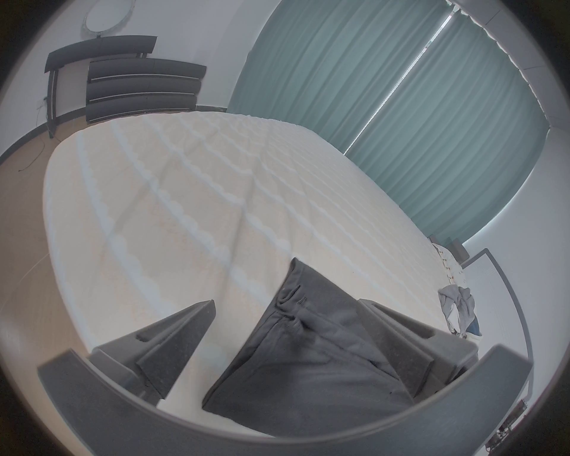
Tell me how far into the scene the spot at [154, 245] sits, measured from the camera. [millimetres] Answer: 128 mm
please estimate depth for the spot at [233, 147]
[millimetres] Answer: 328 mm
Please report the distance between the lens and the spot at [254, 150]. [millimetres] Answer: 361 mm
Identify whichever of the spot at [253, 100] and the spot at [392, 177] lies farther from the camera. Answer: The spot at [253, 100]
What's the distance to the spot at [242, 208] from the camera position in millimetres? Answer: 215 mm
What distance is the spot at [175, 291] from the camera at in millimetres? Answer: 116 mm
